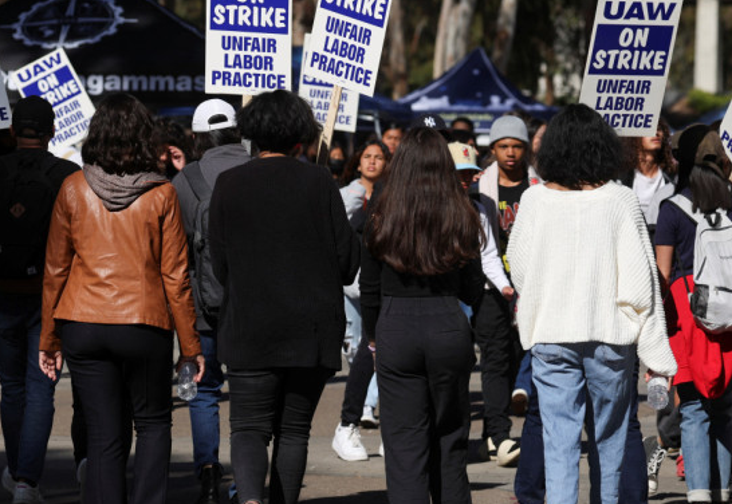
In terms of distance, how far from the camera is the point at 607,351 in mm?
12104

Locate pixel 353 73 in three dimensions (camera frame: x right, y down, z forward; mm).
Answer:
(-72, -1017, 18019)

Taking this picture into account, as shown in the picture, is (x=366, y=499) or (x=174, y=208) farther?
(x=366, y=499)

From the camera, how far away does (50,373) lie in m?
13.1

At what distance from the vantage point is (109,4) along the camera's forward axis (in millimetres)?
35478

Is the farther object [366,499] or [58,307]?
[366,499]

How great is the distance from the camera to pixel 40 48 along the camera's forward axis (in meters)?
34.7

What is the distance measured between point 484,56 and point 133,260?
33.5 meters

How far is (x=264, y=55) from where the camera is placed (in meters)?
18.4

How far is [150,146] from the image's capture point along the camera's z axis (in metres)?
12.5

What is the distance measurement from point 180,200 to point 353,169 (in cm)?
666

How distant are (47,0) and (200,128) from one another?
68.5 feet

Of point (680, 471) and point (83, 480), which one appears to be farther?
point (680, 471)

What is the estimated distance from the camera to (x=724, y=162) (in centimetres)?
1499

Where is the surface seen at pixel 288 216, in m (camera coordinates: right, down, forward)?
(-0.30, -0.14, 12.18)

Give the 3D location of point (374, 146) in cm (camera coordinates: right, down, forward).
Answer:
(6, -68, 2045)

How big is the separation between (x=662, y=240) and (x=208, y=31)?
14.4 ft

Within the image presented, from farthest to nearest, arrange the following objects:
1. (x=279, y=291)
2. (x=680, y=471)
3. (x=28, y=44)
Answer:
(x=28, y=44)
(x=680, y=471)
(x=279, y=291)

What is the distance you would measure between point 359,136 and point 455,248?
138ft

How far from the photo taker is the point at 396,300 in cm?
1230

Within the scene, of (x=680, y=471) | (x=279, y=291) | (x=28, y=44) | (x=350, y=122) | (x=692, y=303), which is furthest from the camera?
(x=28, y=44)

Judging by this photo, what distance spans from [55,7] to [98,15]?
19.2 inches

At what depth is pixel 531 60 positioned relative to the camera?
79953 millimetres
